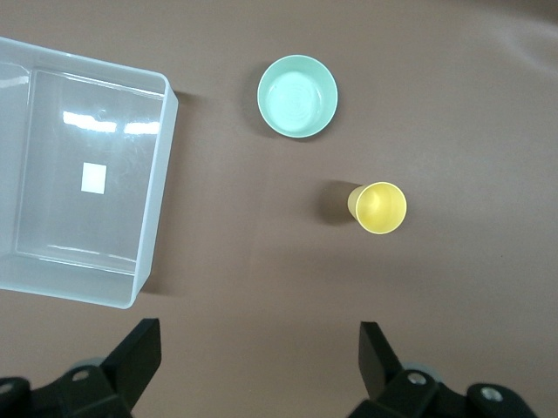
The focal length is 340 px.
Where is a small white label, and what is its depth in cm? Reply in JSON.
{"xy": [93, 176], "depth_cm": 53.5}
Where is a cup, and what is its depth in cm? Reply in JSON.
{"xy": [377, 205], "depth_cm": 57.0}
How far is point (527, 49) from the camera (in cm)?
56.4
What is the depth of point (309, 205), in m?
0.568
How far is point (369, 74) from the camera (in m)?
0.549
